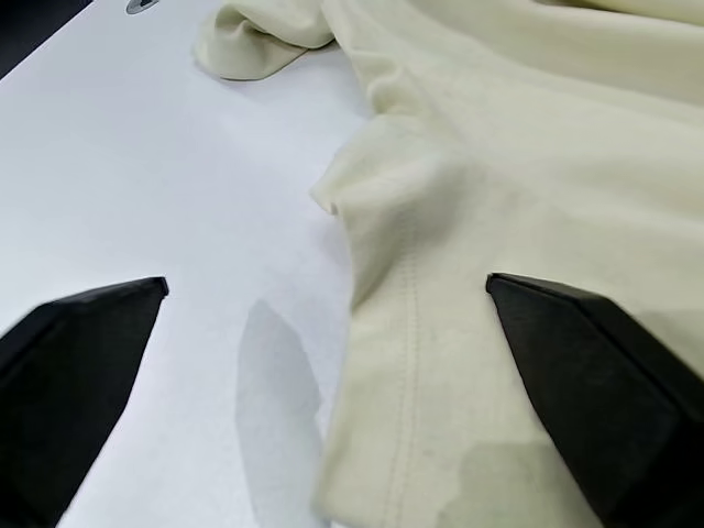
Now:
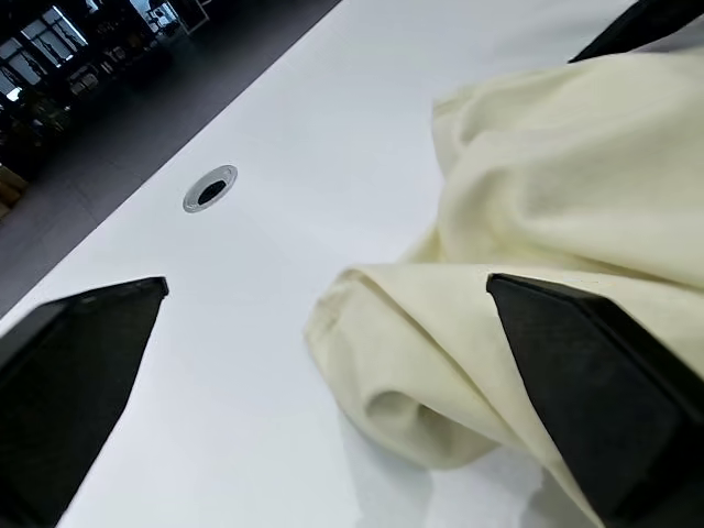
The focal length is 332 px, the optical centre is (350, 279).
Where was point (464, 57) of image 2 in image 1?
out of view
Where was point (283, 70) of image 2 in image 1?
out of view
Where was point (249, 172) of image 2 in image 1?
out of view
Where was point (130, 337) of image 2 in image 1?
on the gripper
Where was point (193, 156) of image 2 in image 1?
out of view
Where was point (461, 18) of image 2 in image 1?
out of view
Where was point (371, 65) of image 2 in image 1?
out of view
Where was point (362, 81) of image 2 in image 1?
out of view
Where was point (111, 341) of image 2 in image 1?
on the gripper
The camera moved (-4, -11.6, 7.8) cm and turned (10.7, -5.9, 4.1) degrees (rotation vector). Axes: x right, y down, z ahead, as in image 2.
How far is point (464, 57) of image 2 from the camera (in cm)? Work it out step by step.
Same point in image 1: out of view, so can't triangulate
Depth by eye ≈ 30.9 cm
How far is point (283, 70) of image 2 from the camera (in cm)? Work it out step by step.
Same point in image 1: out of view, so can't triangulate
Depth by eye ≈ 47.5 cm
